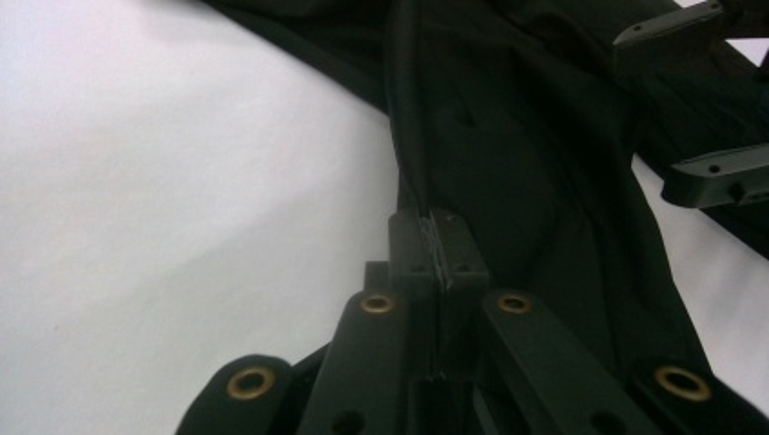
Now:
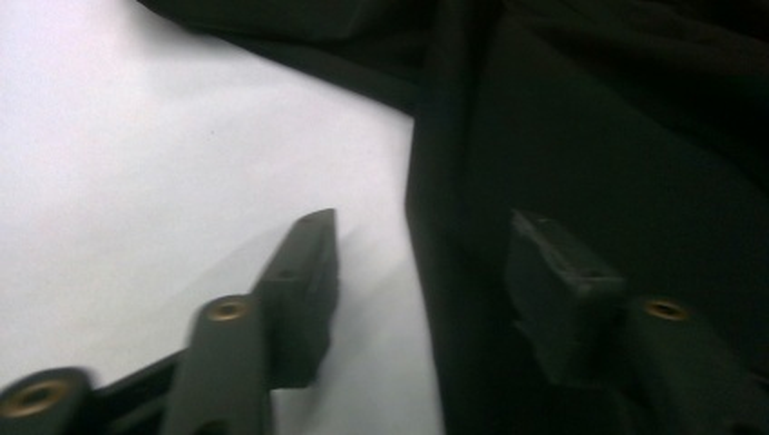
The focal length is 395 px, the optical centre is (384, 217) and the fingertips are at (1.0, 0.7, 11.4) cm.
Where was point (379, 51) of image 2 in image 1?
[326, 36]
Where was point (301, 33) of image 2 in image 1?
[270, 11]
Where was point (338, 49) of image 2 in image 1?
[295, 28]
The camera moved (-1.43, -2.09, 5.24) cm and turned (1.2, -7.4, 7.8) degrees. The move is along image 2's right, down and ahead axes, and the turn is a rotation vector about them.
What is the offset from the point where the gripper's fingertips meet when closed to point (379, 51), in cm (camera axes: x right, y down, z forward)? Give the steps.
Match in image 1: (326, 36)
Lens distortion: small, but the parallax is too slight for a reliable depth
Depth by eye ~ 14.2 cm
Right of the camera = (x - centre x) * depth / focal length = (379 - 384) * 14.2 / 395 = -0.2 cm
Down from the camera = (y - centre y) * depth / focal length = (51 - 217) * 14.2 / 395 = -6.0 cm
Offset = (right, down, depth) - fingertips = (-0.2, -6.0, 14.2) - (1.0, 0.7, 11.4) = (-1.2, -6.7, 2.8) cm
Is that point where the fingertips would close? no
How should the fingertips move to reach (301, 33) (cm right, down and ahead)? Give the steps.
Match in image 1: (270, 11)
Lens distortion: small
With the camera's turn undone = (270, 11) rotated by (-1.2, 7.4, -7.8) degrees = (299, 41)
Disparity in y = 41 - 33 = 8 px, too small to triangulate
Depth by eye ~ 13.8 cm
Right of the camera = (x - centre x) * depth / focal length = (301 - 384) * 13.8 / 395 = -2.9 cm
Down from the camera = (y - centre y) * depth / focal length = (33 - 217) * 13.8 / 395 = -6.4 cm
Offset = (right, down, depth) - fingertips = (-2.9, -6.4, 13.8) - (1.0, 0.7, 11.4) = (-3.9, -7.1, 2.4) cm
Is that point where the fingertips would close? no
